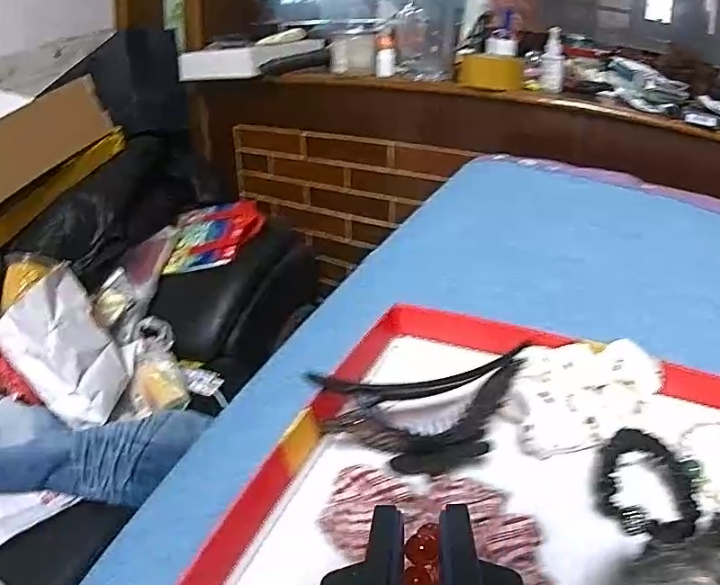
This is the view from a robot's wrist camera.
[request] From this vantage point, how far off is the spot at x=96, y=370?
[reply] 73.0 cm
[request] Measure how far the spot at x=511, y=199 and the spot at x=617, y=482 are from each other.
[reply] 42.8 cm
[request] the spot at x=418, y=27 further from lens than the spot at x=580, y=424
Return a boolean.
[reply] true
